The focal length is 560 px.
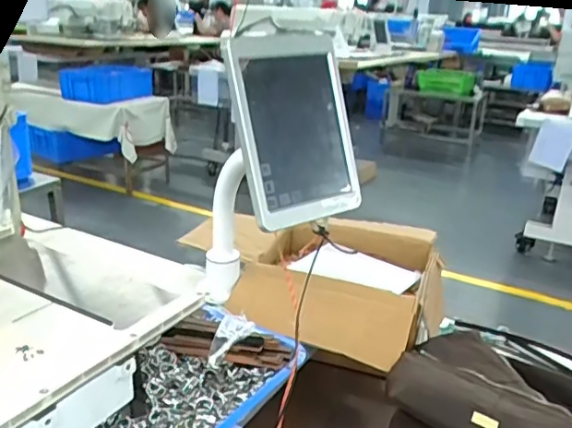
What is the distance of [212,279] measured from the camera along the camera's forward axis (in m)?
0.843

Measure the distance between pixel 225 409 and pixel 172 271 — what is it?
38.7 cm

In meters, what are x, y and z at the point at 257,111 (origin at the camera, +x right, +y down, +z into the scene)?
(-0.031, -0.112, 0.603)

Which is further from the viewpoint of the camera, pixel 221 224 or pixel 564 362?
pixel 564 362

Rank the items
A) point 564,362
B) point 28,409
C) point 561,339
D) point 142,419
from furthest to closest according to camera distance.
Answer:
1. point 561,339
2. point 564,362
3. point 142,419
4. point 28,409

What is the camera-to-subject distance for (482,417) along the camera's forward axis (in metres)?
0.627

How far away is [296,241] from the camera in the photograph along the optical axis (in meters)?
1.004

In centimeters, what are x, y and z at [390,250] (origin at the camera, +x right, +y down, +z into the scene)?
(19.5, 6.8, 103.5)

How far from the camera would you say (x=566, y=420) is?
2.128 ft

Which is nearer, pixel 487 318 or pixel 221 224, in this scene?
pixel 221 224

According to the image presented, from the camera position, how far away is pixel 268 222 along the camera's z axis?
61.6 cm

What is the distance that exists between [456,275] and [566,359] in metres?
1.592

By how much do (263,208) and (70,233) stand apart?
0.581m

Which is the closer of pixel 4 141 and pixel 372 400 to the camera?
pixel 372 400

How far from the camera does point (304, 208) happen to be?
63.2 centimetres

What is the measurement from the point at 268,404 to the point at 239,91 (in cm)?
35.6

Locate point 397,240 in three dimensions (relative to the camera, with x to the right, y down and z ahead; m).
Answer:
(0.204, 0.048, 1.021)

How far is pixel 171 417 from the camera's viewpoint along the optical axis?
1.913ft

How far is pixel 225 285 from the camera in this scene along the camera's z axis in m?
0.844

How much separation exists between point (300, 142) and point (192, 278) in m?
0.387

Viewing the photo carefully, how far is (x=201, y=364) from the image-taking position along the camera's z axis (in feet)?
2.128

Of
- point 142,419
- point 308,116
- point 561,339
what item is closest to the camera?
point 142,419

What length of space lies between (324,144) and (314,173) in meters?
0.040
